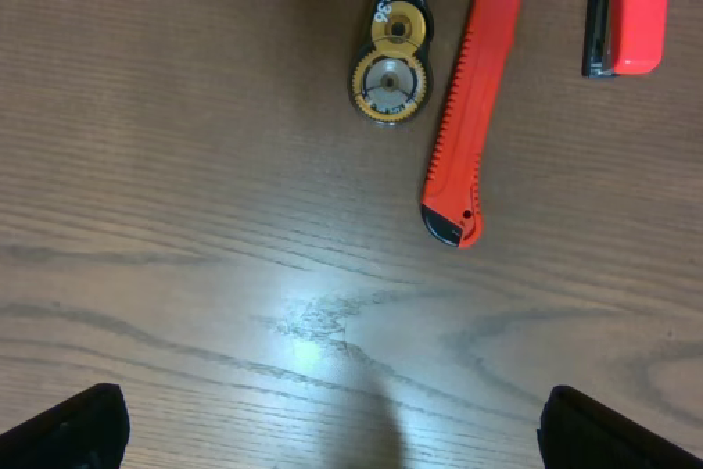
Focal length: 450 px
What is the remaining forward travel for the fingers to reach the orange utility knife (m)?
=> 0.171 m
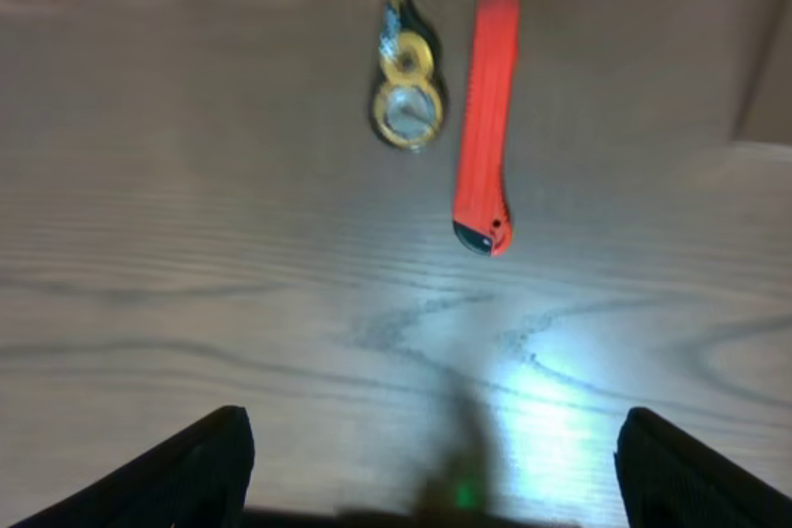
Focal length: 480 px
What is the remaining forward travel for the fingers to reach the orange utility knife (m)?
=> 0.201 m
